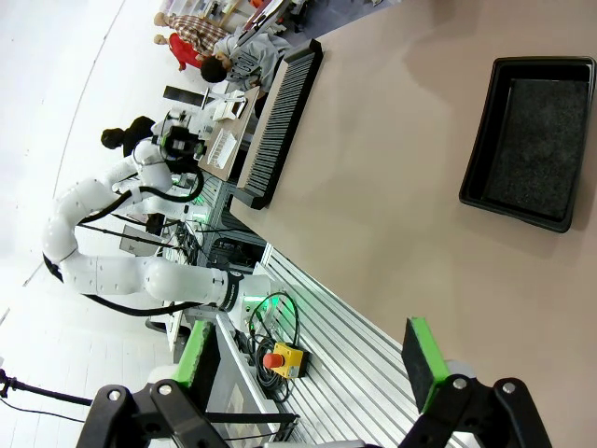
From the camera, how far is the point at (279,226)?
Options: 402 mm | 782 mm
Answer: 782 mm
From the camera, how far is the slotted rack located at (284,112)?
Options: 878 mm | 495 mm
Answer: 878 mm
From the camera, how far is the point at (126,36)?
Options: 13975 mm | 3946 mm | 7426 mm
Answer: 3946 mm
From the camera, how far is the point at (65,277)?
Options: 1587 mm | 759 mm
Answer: 759 mm
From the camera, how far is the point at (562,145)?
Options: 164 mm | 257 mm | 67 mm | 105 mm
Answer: 257 mm
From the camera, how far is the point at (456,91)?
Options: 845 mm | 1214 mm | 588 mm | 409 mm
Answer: 409 mm
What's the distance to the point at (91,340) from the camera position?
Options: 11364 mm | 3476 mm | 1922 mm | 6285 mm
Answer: 3476 mm
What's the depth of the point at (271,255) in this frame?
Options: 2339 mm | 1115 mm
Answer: 1115 mm
